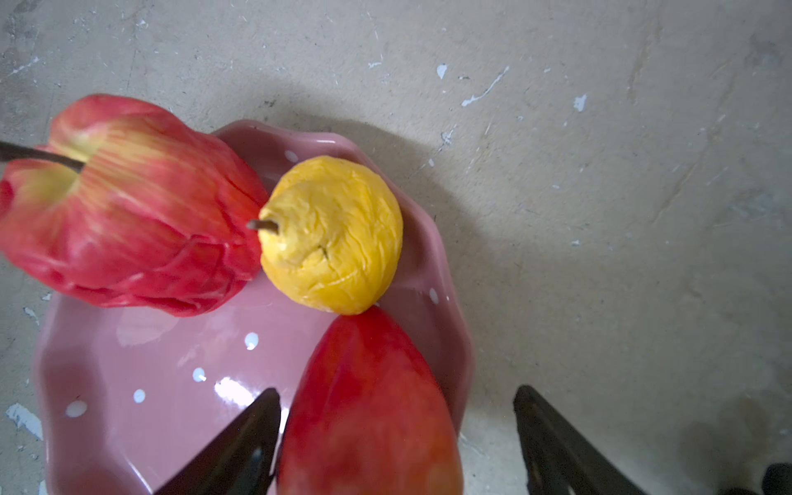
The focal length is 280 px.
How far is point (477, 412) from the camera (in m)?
0.128
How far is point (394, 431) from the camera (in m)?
0.077
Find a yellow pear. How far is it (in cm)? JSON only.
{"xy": [334, 236], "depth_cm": 8.2}
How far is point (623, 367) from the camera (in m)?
0.125
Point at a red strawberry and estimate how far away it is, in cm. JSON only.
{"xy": [368, 407], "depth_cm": 8.0}
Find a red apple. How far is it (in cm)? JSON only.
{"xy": [128, 206], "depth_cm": 7.3}
